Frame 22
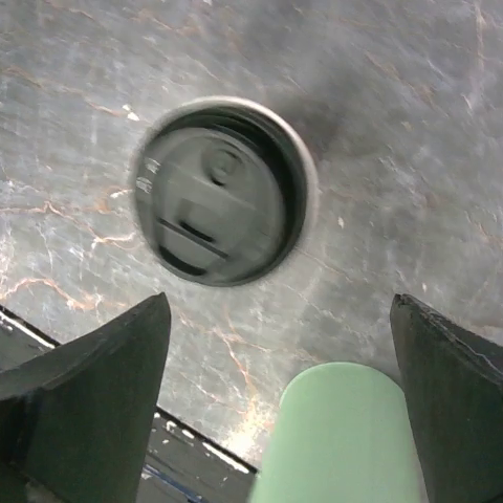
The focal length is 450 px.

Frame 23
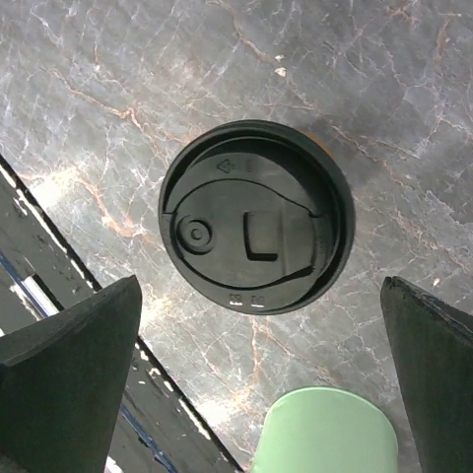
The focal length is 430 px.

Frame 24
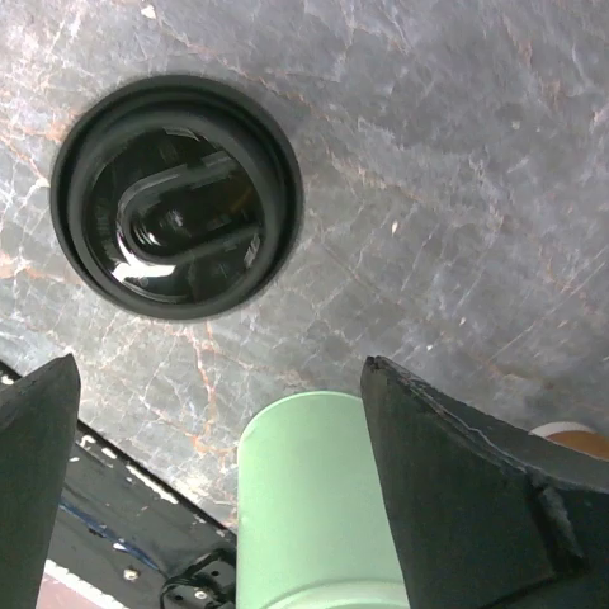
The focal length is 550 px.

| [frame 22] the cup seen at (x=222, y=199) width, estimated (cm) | 8.5 |
